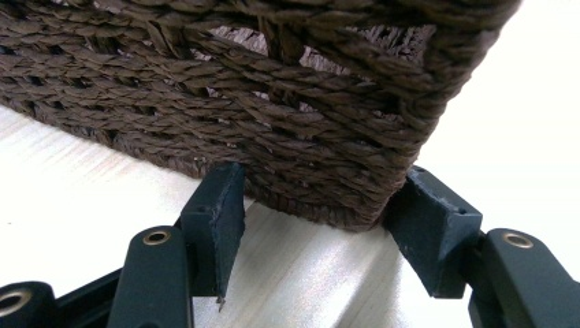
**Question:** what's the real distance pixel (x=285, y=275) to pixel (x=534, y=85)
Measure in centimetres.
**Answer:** Approximately 15.3 centimetres.

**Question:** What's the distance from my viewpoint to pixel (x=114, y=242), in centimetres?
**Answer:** Approximately 10.7 centimetres.

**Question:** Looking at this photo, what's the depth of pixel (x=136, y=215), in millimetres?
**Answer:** Approximately 113 millimetres.

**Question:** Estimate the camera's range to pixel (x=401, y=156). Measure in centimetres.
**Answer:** Approximately 6.3 centimetres.

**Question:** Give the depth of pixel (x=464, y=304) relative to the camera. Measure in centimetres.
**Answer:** Approximately 8.8 centimetres.

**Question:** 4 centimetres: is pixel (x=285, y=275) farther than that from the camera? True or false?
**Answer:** True.

